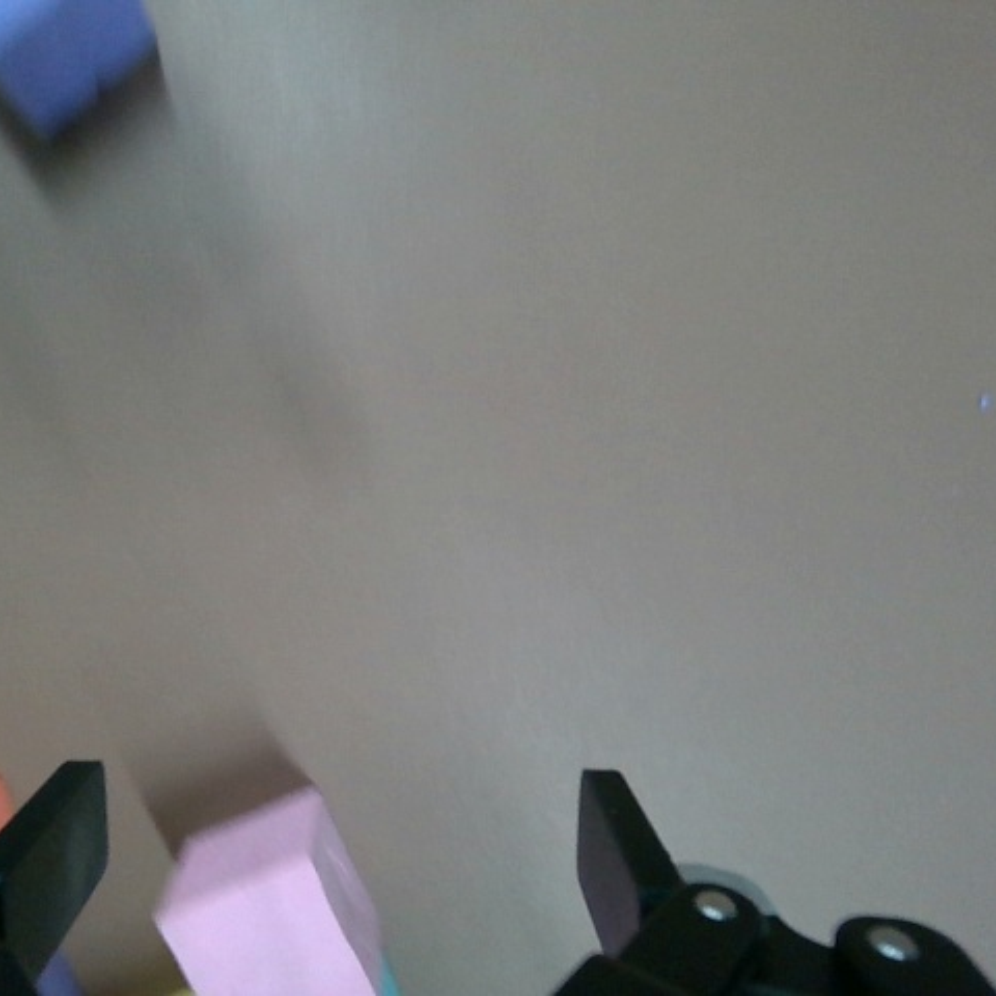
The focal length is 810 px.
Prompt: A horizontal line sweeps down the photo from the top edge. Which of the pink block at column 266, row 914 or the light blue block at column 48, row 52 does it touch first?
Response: the light blue block

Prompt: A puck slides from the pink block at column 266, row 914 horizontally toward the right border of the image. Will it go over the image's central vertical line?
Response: yes

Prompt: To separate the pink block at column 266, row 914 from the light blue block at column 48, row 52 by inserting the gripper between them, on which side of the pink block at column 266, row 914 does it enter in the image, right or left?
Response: left

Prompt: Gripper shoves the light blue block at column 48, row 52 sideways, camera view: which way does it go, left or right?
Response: left

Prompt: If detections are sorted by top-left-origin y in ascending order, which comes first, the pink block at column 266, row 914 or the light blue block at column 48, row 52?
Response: the light blue block

